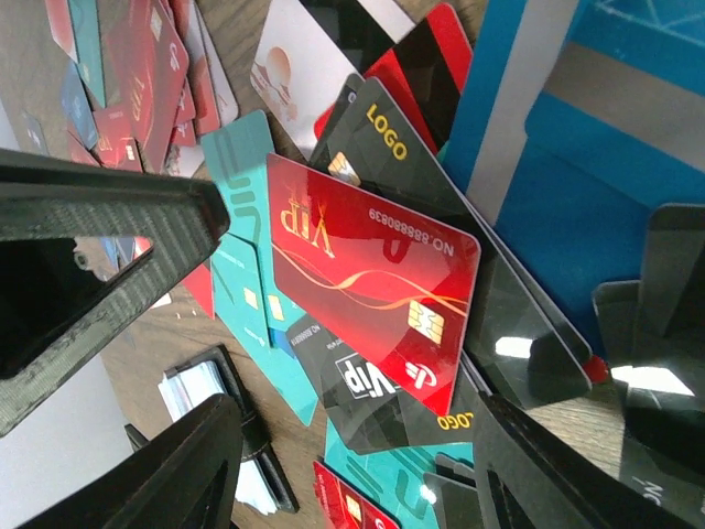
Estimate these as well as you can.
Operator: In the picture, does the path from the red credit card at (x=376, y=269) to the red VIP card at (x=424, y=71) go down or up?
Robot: up
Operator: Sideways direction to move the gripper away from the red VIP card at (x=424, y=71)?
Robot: left
